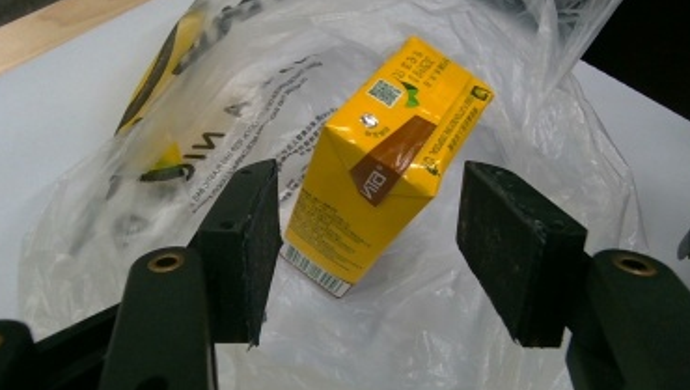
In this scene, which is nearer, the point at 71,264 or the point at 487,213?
the point at 487,213

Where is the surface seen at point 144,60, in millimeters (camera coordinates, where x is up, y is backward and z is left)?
(86, -251, 129)

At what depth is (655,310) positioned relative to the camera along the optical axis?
6.2 cm

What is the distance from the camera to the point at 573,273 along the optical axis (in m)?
0.076

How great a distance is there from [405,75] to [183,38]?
12.5 cm

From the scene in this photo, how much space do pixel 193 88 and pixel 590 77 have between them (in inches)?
12.89

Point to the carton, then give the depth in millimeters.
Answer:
[383, 163], 121 millimeters

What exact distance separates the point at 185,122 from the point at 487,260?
17.8cm

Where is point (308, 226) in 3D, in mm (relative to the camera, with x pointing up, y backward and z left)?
(-13, -169, 15)

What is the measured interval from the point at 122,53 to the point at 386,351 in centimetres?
23.9

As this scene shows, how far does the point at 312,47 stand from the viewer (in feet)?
0.852

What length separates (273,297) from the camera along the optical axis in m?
0.199

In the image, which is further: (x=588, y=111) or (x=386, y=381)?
(x=588, y=111)

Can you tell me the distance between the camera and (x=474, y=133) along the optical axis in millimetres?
281

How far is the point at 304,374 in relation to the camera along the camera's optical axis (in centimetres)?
18.4

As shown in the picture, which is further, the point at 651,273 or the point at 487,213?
the point at 487,213

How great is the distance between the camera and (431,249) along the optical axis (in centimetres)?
23.4

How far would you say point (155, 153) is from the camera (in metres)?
0.201
